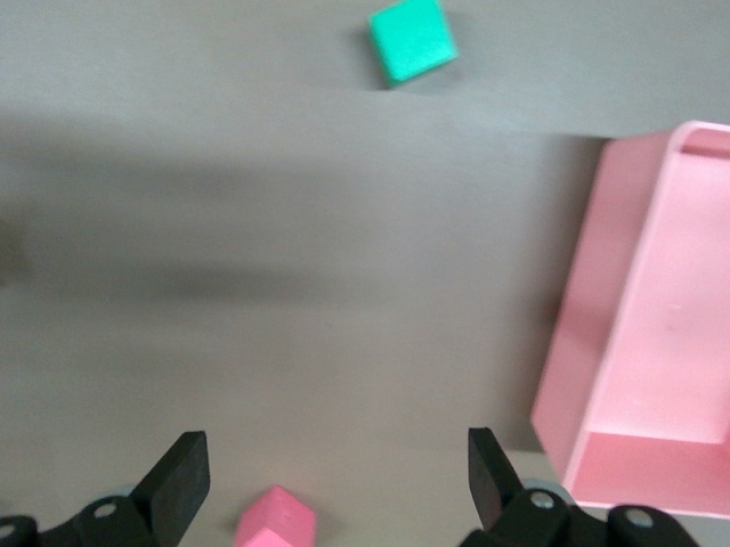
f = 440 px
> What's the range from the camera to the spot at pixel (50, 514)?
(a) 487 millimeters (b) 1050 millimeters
a
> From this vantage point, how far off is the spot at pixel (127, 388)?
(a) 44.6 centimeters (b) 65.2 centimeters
a
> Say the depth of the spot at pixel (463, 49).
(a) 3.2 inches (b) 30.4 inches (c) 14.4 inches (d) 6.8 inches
c
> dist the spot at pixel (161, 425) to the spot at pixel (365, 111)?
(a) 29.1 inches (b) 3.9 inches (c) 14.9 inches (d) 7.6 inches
c
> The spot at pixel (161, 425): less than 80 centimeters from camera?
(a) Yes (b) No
a
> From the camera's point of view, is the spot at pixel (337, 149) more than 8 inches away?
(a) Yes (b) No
a
